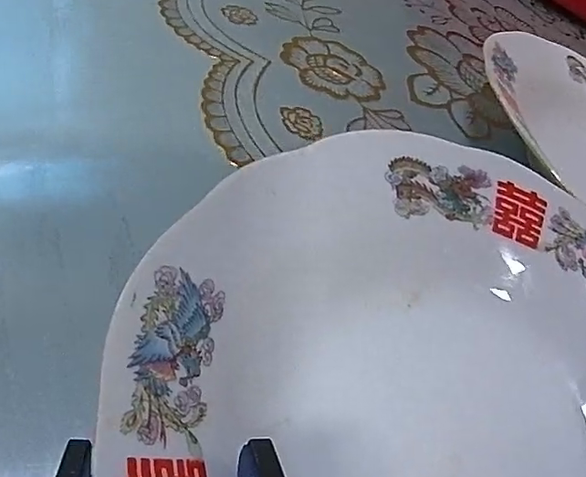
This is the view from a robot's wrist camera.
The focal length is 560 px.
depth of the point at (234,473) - 12.3cm
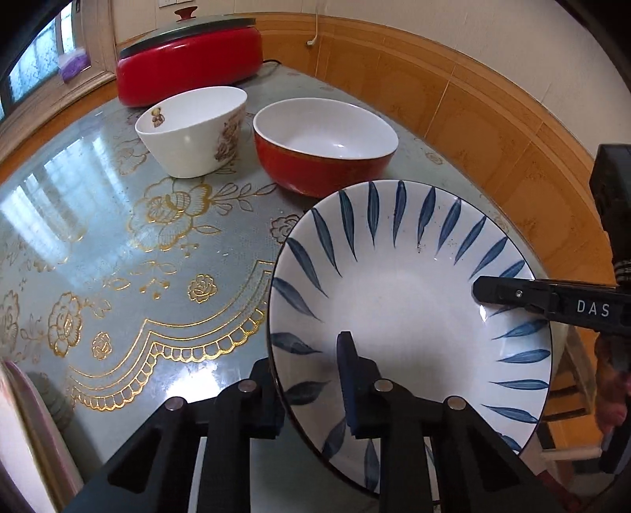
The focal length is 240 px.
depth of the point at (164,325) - 14.0cm
